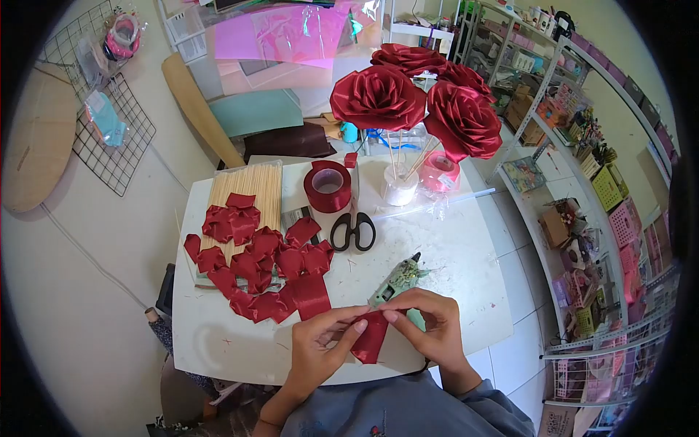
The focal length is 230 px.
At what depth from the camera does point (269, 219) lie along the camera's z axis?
0.364m

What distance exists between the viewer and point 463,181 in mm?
404

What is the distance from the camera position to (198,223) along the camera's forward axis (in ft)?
1.209

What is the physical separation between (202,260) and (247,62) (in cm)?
91.5

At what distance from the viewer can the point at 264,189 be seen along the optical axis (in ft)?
1.277

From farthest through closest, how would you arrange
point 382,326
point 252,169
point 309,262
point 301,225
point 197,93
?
point 197,93 > point 252,169 > point 301,225 > point 309,262 > point 382,326

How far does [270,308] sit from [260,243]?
101 mm

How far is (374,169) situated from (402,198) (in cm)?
10.6

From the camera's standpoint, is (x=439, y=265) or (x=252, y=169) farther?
(x=252, y=169)

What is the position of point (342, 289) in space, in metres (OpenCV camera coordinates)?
(-0.003, 0.112, 0.321)

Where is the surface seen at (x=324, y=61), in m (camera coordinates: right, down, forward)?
(-0.087, -0.672, 0.825)

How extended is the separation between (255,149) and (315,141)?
15.63 inches

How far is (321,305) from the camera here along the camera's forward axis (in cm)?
30.5

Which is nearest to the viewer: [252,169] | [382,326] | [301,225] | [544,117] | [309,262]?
[382,326]

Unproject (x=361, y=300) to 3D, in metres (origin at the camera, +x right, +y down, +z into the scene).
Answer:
(0.025, 0.128, 0.313)

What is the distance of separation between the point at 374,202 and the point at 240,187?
0.250 m

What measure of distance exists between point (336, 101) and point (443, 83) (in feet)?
0.347

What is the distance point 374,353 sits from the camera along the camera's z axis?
22.4cm

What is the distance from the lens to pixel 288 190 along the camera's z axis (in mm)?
410

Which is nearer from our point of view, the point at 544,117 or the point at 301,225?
the point at 301,225

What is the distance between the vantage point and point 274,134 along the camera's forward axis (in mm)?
1333

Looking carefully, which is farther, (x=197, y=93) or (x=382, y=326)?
(x=197, y=93)

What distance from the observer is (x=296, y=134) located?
1.342 m
